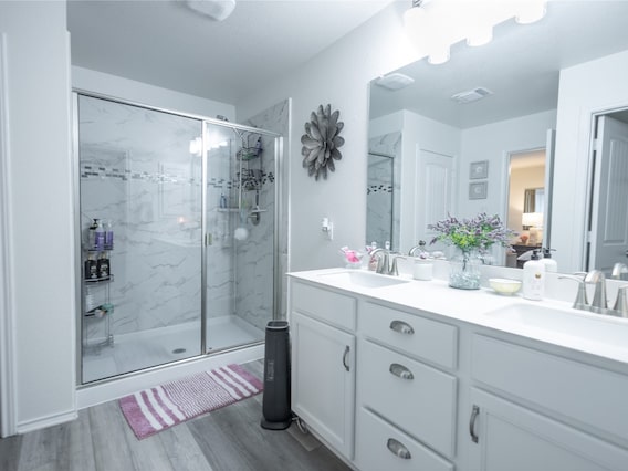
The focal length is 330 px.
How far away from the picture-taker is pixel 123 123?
2995 mm

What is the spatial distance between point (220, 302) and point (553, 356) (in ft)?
10.2

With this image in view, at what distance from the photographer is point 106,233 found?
9.30ft

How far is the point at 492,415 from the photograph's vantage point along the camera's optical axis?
0.96 metres

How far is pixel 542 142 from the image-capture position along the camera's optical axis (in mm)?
1349

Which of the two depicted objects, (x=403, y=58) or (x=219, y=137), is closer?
(x=403, y=58)

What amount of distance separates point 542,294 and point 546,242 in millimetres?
228

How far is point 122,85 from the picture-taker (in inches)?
120

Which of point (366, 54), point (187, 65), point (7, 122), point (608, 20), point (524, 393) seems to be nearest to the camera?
point (524, 393)

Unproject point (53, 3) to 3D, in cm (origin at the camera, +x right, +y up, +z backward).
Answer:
(-135, 120, -175)

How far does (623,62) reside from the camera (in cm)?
112

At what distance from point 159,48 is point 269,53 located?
0.80 meters

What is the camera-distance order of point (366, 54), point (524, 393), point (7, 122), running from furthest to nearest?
point (366, 54)
point (7, 122)
point (524, 393)

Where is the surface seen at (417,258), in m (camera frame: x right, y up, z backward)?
(0.57, -0.13, -1.83)

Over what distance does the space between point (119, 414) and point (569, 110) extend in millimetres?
2734

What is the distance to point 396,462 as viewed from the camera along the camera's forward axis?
4.09ft

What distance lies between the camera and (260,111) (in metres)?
3.23

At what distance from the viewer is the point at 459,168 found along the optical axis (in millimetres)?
1623

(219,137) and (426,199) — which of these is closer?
(426,199)

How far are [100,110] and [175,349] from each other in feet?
7.10

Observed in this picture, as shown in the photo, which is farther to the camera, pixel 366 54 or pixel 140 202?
pixel 140 202

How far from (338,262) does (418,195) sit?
2.67 feet

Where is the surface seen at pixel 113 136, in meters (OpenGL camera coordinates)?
(-1.78, 0.88, -2.97)
